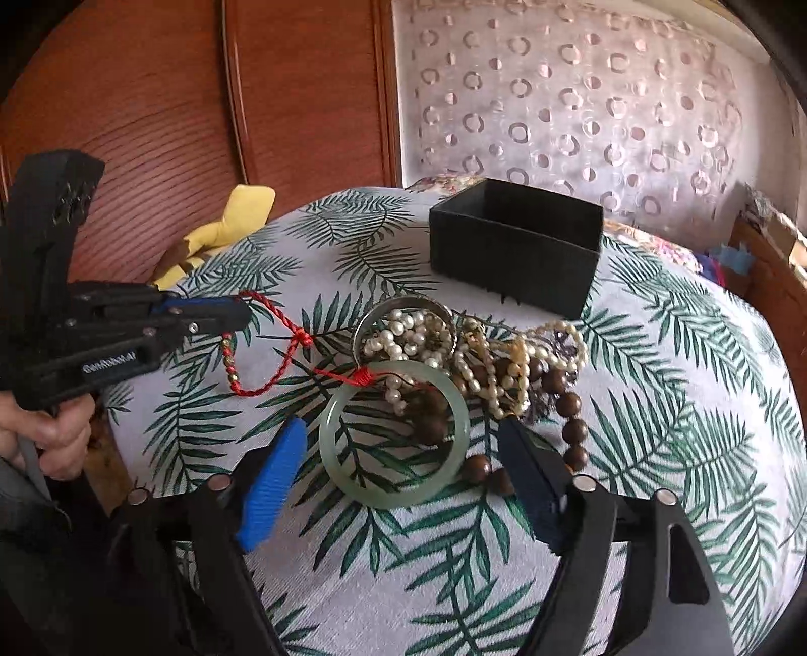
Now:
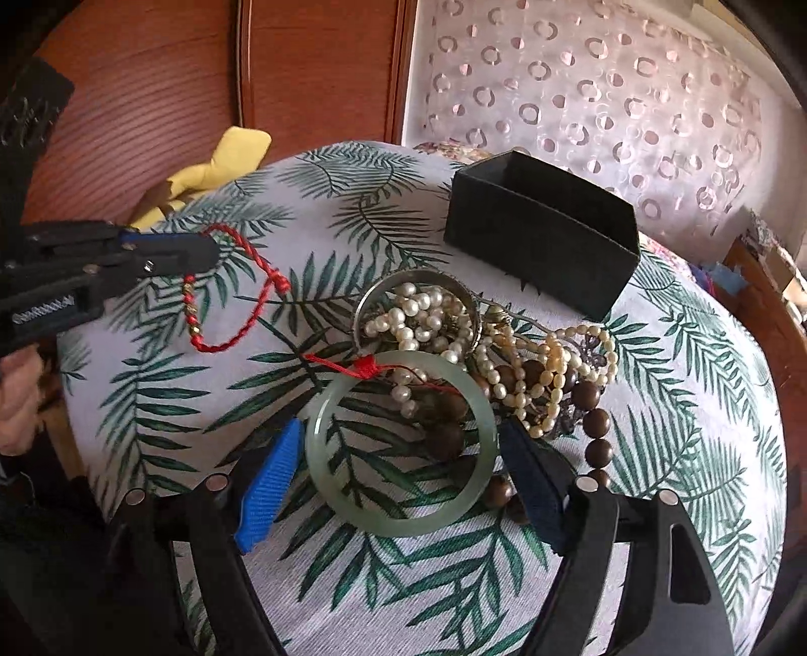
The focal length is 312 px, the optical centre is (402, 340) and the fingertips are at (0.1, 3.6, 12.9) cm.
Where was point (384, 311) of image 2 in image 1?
[378, 334]
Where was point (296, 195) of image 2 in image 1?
[303, 246]
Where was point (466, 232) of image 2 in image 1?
[448, 260]
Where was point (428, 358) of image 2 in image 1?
[413, 365]
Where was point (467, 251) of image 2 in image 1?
[452, 276]
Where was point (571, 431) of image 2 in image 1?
[547, 415]
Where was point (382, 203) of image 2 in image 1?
[377, 244]
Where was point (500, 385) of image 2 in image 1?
[474, 381]
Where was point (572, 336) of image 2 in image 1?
[542, 333]
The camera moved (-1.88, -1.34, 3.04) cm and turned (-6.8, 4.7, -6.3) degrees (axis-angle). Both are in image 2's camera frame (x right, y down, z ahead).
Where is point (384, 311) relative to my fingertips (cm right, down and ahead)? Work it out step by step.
In image 1: (378, 334)
Lens distortion: small
With the camera's turn undone = (378, 334) rotated by (6.8, -4.7, 6.3) degrees = (355, 292)
Shift in x = 355 - 384 = -29 px
Pixels from centre = 355 - 402 = -47 px
Depth = (focal length * move right - pixels from centre * move ahead) / shift = (312 * (-1.88) - (-47) * 3.04) / (-29) = (-586.56 - (-142.88)) / (-29) = -443.68 / (-29) = 15.3 cm
Right of the camera = (x - centre x) * depth / focal length = (384 - 402) * 15.3 / 312 = -0.9 cm
Down from the camera = (y - centre y) * depth / focal length = (311 - 340) * 15.3 / 312 = -1.4 cm
From the fingertips = (right, down, depth) - fingertips = (-0.9, -1.4, 15.3) - (0.1, 3.6, 12.9) = (-1.0, -5.0, 2.4) cm
If I closed now, would that point be between the fingertips? no
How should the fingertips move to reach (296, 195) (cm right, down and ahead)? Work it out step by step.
In image 1: (303, 246)
Lens distortion: too large to triangulate
Depth ~ 26.2 cm
Right of the camera ~ -10.1 cm
Down from the camera ~ -13.8 cm
From the fingertips = (right, down, depth) - fingertips = (-10.1, -13.8, 26.2) - (0.1, 3.6, 12.9) = (-10.2, -17.4, 13.3) cm
If I closed now, would that point be between the fingertips? no
